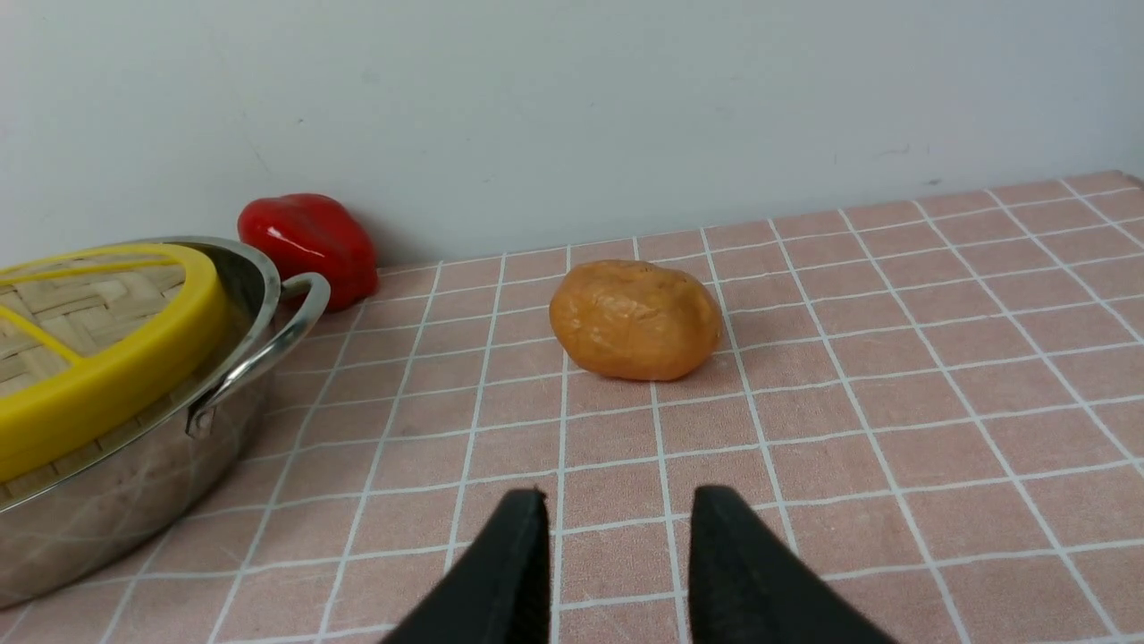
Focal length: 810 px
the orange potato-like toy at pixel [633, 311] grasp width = 0.063 metres
